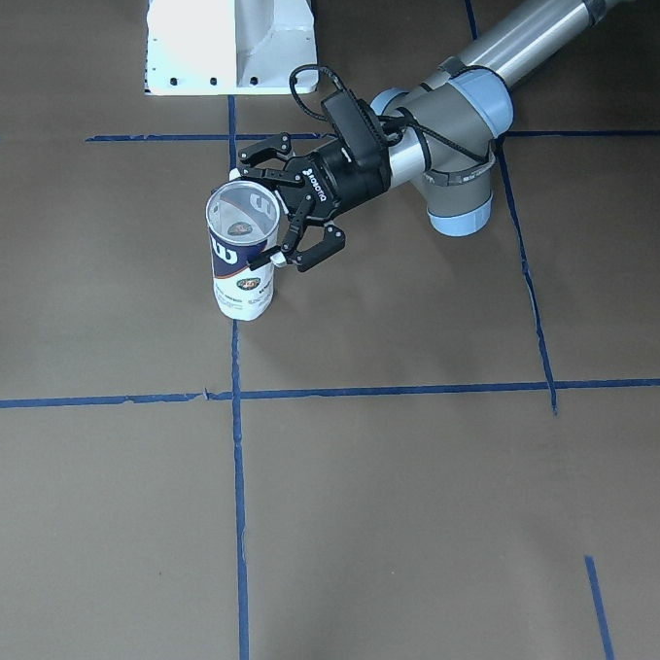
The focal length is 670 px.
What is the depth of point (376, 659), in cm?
72.5
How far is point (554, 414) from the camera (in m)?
0.844
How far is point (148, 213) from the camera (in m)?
0.937
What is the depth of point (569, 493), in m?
0.806
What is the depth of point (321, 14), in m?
1.104
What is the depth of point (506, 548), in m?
0.776
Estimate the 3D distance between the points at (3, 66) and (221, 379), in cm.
60.7
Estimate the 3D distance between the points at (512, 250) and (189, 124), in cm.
50.6
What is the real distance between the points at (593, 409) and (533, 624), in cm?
27.3
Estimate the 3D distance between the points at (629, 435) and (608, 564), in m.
0.162
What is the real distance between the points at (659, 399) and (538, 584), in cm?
29.3
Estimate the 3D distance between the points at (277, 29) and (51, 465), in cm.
73.3
